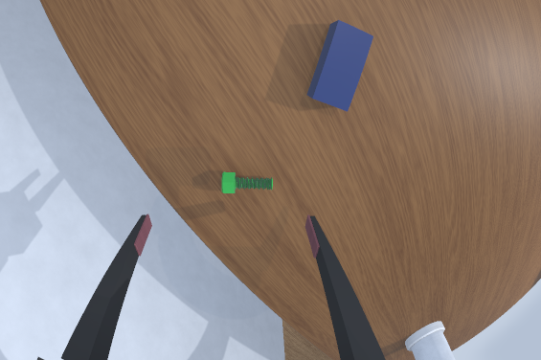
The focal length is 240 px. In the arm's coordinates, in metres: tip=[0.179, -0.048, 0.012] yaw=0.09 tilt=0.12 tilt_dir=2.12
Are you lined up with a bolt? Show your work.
Bolt: pixel (235, 183)
Where the gripper would land: (232, 192)
Error right in the picture ≈ 0.003 m
Error up in the picture ≈ 0.015 m
Picture right, in the arm's axes = (cos(yaw), sin(yaw)) = (cos(0.09), sin(0.09)) = (0.996, 0.090)
Picture up, in the arm's axes = (-sin(yaw), cos(yaw)) = (-0.090, 0.996)
Move = error right × picture right + error up × picture up = 0.003 × (0.996, 0.090) + 0.015 × (-0.090, 0.996) = (0.002, 0.015) m
Target = tip + move = (0.179, -0.048) + (0.002, 0.015) = (0.181, -0.033) m
Length of the move = √(0.002² + 0.015²) = 0.015 m
Lined up (within 0.02 m)? 0.015 < 0.02, so yes
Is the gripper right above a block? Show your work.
Block: pixel (340, 65)
Where the gripper would land: (232, 192)
Error right in the picture ≈ 0.070 m
Error up in the picture ≈ 0.101 m
Picture right, in the arm's axes = (cos(yaw), sin(yaw)) = (cos(0.09), sin(0.09)) = (0.996, 0.090)
Picture up, in the arm's axes = (-sin(yaw), cos(yaw)) = (-0.090, 0.996)
Move = error right × picture right + error up × picture up = 0.070 × (0.996, 0.090) + 0.101 × (-0.090, 0.996) = (0.061, 0.107) m
Target = tip + move = (0.179, -0.048) + (0.061, 0.107) = (0.240, 0.059) m
Length of the move = √(0.061² + 0.107²) = 0.123 m
Lined up (within 0.02 m)? 0.123 ≥ 0.02, so no
